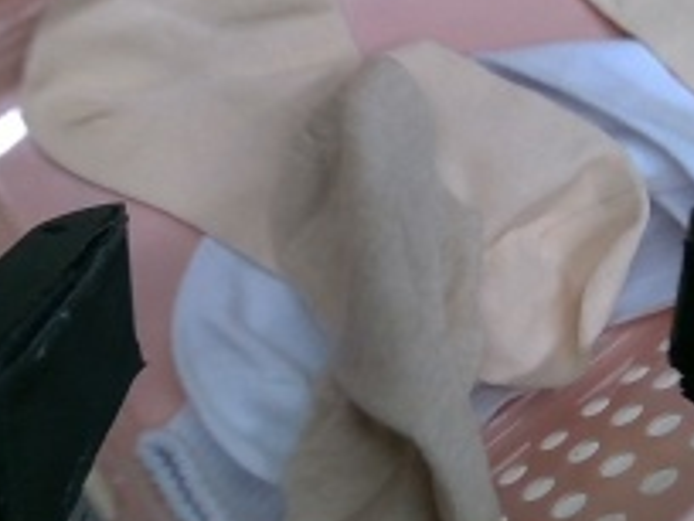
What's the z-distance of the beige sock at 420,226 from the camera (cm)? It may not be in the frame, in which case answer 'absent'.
17 centimetres.
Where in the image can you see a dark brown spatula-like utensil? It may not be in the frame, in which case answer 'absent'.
absent
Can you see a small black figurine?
No.
